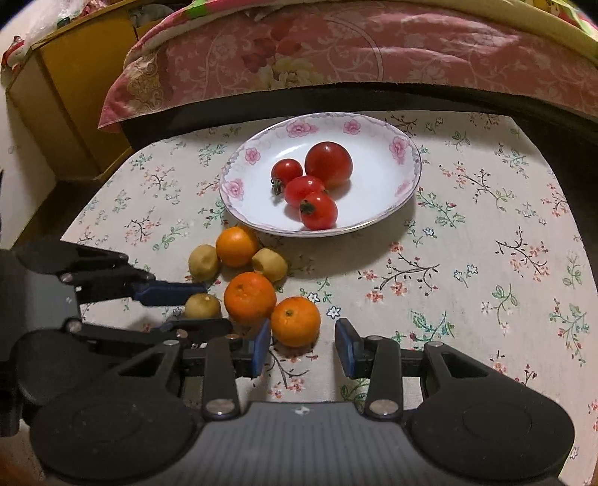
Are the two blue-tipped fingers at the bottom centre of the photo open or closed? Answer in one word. Open
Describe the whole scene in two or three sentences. A plate of tomatoes sits on a cloth-covered table, with orange fruits and smaller yellowish-green round items grouped beside it. Black gripper parts reach in from the bottom and left. Behind the table is pink patterned fabric, and a yellow-brown piece of furniture stands at the upper left.
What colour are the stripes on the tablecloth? It has a floral pattern, not stripes.
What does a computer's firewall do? It monitors network traffic and blocks connections that its rules don't allow.
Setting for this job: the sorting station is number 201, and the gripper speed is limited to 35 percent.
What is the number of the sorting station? Station number 201
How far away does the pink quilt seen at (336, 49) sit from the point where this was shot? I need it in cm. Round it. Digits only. 25
